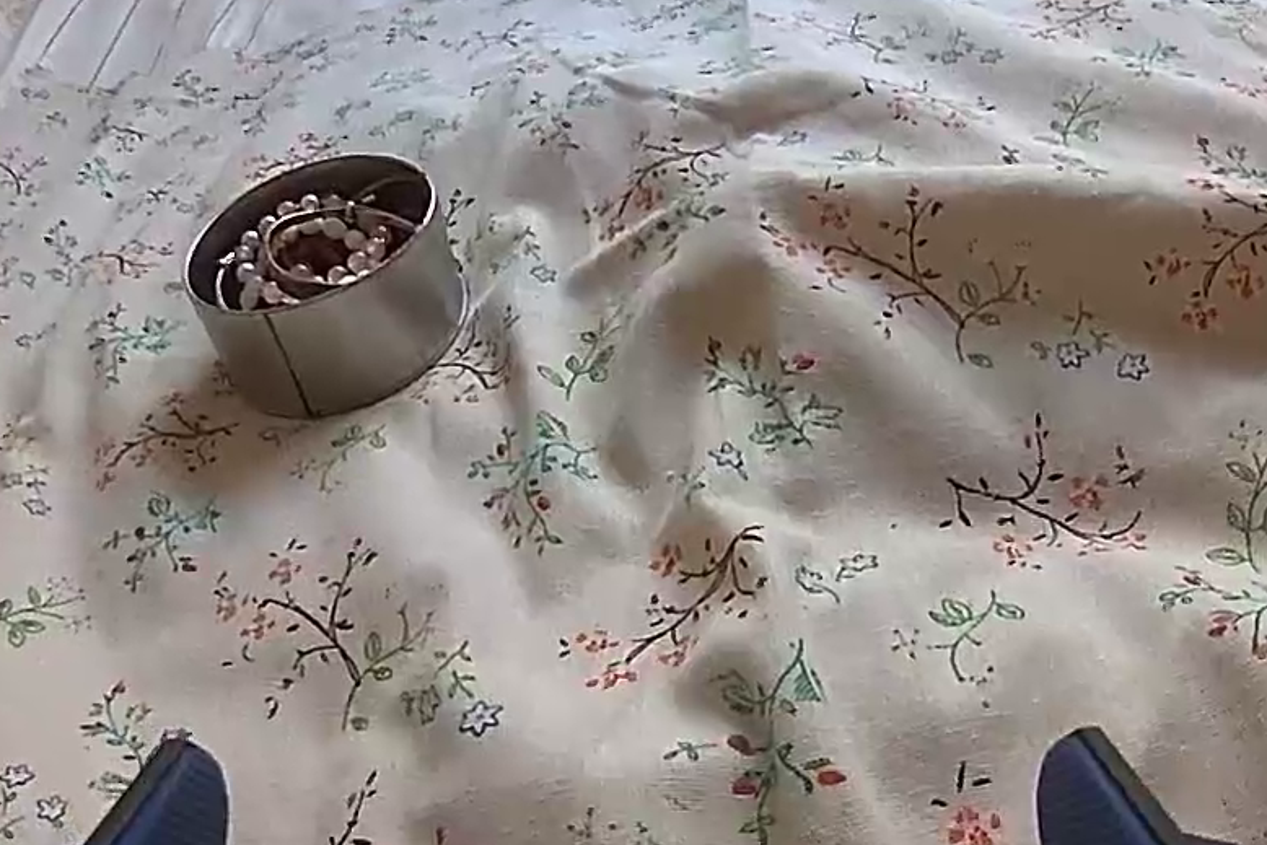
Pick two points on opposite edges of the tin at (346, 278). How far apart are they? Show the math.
True size ≈ 9.2 cm
Edge pixels: (213, 345), (447, 228)
Size in pixels = sqrt((447 - 213)^2 + (345 - 228)^2) = 262 px
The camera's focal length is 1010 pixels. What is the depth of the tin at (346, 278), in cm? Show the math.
Distance from the camera = focal length * true size / size in pixels = 1010 * 9.2 / 262 = 35.5 cm
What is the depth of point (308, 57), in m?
0.609
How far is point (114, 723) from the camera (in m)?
0.250
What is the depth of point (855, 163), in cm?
33.0
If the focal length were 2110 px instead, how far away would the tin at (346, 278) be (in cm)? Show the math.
Distance from the camera = focal length * true size / size in pixels = 2110 * 9.2 / 262 = 74.1 cm
